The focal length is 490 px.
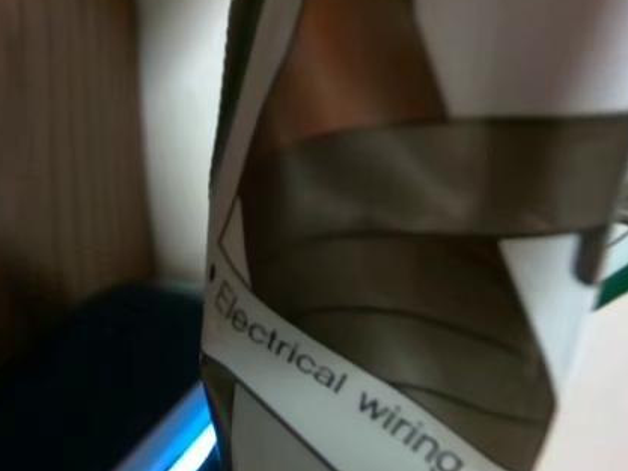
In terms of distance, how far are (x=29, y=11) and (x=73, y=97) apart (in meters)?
0.032

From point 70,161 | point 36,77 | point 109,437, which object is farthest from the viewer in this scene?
point 70,161

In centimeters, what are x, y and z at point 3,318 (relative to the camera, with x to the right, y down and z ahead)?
(-10.2, 2.7, 15.7)

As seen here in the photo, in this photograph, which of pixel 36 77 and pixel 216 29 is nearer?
pixel 36 77

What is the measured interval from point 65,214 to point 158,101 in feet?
0.207

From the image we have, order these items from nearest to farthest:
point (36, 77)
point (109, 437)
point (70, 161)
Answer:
point (109, 437) → point (36, 77) → point (70, 161)

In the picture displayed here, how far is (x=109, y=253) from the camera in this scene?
206 mm

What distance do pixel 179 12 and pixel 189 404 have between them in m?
0.149

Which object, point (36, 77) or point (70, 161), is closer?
point (36, 77)

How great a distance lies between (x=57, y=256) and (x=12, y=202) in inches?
1.17

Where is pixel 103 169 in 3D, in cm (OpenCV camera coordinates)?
(-8.6, -2.7, 19.6)

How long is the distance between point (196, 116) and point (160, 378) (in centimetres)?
11.4

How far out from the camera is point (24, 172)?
15.8 cm

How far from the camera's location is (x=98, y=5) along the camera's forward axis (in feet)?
0.594

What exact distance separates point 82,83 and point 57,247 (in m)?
0.062

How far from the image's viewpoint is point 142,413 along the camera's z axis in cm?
13.3

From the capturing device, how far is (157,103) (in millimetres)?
208

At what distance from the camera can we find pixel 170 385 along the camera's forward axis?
139mm

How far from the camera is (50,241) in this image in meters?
0.173

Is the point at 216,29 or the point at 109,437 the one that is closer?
the point at 109,437

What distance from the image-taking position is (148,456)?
0.121 m

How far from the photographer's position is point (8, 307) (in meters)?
0.159

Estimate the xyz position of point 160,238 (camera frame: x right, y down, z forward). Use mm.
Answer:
(-73, 1, 229)
